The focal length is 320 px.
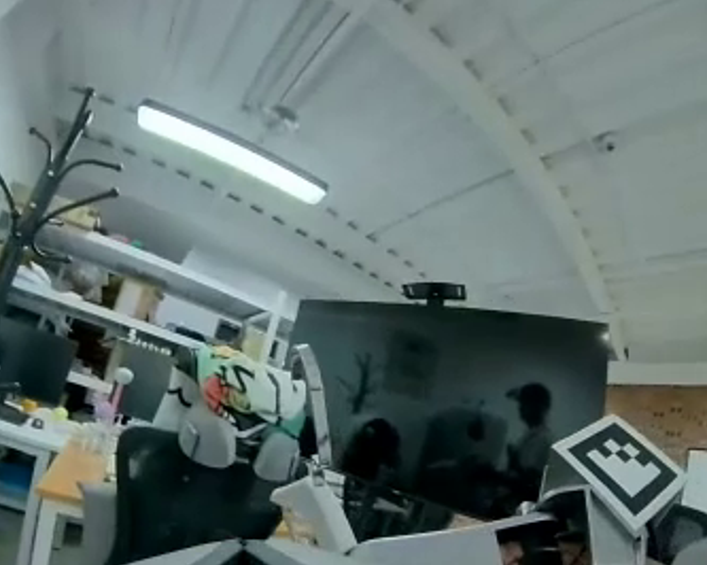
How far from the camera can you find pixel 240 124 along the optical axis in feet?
7.08

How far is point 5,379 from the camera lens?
2.934 ft

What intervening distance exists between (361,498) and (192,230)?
2580 millimetres

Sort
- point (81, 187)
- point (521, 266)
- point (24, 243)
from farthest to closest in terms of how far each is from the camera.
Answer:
point (521, 266)
point (81, 187)
point (24, 243)

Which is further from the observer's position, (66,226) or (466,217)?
(466,217)

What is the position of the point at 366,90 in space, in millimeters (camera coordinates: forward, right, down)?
(1906, 122, -1123)

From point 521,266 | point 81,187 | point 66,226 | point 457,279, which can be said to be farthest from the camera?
point 457,279

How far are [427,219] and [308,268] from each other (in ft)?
3.94

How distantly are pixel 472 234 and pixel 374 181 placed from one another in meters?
0.97

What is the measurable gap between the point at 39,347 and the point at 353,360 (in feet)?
5.04

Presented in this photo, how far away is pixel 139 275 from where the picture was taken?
6.734ft

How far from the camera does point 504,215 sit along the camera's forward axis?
2.63 meters

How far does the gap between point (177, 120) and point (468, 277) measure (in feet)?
9.71

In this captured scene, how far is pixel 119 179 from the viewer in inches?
90.33

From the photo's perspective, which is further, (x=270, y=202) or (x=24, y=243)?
(x=270, y=202)

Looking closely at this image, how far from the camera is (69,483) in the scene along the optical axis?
56.9 centimetres

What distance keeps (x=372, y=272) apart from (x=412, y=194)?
129.9cm

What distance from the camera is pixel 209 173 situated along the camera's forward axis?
2.64m

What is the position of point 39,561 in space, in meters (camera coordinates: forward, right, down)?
(0.379, -0.862, 0.769)

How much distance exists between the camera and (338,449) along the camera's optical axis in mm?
1166

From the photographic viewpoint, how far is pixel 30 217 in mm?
501

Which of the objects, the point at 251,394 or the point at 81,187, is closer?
the point at 251,394

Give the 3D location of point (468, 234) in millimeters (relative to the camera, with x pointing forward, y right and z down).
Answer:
(2924, 980, -424)
